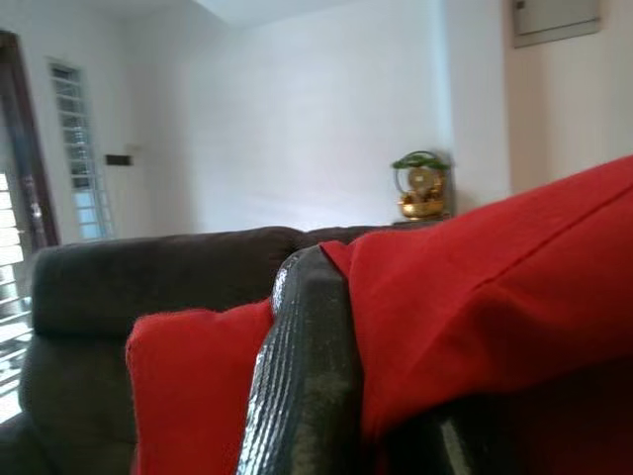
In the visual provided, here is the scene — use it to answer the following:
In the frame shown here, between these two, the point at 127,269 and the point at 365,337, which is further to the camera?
the point at 127,269

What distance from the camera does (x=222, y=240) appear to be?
82.0 centimetres

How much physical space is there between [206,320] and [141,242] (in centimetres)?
84.0

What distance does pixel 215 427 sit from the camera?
7.6 centimetres

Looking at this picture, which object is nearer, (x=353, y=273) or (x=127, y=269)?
(x=353, y=273)

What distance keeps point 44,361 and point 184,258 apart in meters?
0.401

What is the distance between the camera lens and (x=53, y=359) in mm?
864

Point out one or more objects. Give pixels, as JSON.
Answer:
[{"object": "red pillow", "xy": [494, 288]}]

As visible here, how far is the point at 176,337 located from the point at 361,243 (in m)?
0.043

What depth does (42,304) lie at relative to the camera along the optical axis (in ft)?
2.999

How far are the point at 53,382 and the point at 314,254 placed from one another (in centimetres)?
100.2

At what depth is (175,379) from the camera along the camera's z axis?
0.257 feet

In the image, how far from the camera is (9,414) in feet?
2.763

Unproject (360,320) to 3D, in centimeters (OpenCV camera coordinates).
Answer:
(0.6, 1.3, 6.1)

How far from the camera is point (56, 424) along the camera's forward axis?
0.833 metres

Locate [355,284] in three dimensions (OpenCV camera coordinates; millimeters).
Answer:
(6, 8, 67)

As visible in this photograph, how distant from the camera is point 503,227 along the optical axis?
0.063 metres

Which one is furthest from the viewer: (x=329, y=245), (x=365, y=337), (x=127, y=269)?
(x=127, y=269)
